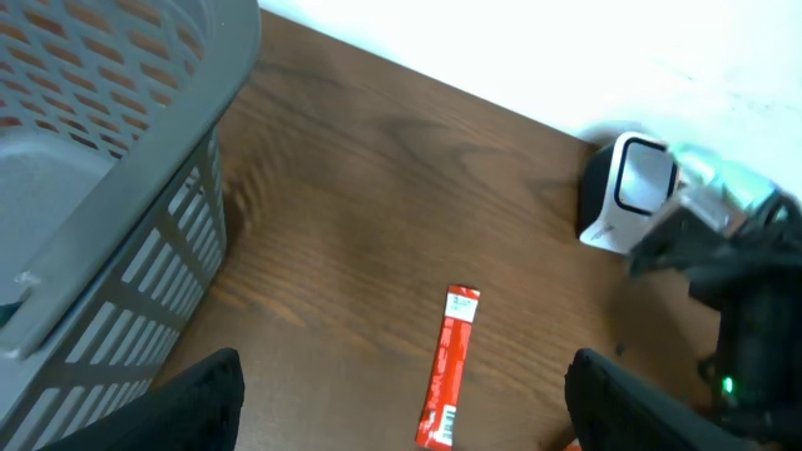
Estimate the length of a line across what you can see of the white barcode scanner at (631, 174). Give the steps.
Real span: about 13.7 cm
Edges: (602, 247), (647, 135)
Span in the image = sqrt((647 - 602)^2 + (247 - 135)^2) = 121 px
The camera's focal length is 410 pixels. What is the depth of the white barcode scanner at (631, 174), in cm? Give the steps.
Depth = focal length * real span / span in the image = 410 * 13.7 / 121 = 46.4 cm
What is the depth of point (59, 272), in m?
0.114
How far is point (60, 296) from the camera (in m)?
0.112
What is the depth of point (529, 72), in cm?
49.4
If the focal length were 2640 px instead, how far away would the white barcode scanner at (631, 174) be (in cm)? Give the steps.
Depth = focal length * real span / span in the image = 2640 * 13.7 / 121 = 298.9 cm
